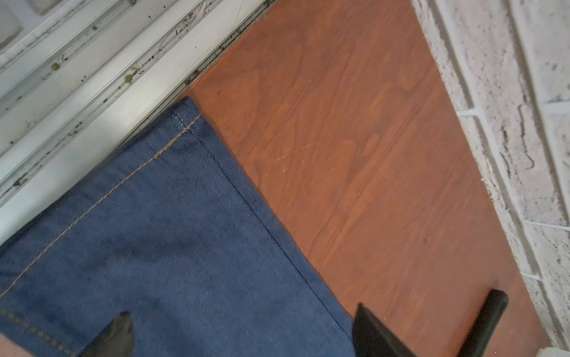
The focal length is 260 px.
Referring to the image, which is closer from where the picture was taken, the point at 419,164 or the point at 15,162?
the point at 15,162

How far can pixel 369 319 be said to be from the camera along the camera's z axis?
0.294 feet

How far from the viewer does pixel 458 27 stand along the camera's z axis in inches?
10.97

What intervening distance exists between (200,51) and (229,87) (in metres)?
0.036

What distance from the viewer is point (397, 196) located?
11.95 inches

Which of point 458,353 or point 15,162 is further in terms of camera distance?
point 458,353

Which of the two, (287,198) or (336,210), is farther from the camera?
(336,210)

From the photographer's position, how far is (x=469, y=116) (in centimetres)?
34.2

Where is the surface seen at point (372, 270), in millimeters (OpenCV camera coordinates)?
(87, 89, 295)

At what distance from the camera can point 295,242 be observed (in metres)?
0.234

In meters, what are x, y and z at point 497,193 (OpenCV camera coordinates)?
(0.279, 0.018, 0.406)

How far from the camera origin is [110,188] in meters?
0.147

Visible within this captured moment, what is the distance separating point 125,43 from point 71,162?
3.72 inches

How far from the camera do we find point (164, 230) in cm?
17.1

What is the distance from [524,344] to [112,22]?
0.741 meters

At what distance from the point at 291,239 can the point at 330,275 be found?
0.203 feet

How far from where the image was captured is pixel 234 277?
20.4cm

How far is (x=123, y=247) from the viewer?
15.6 cm

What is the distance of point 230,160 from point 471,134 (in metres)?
0.313

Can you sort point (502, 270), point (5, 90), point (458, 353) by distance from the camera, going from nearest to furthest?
point (5, 90), point (458, 353), point (502, 270)

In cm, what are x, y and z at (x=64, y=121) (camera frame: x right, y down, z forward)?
(-14.3, -3.4, 15.0)

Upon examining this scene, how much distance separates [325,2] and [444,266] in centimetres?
32.2

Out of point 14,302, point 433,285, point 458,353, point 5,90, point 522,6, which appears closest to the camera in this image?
point 14,302
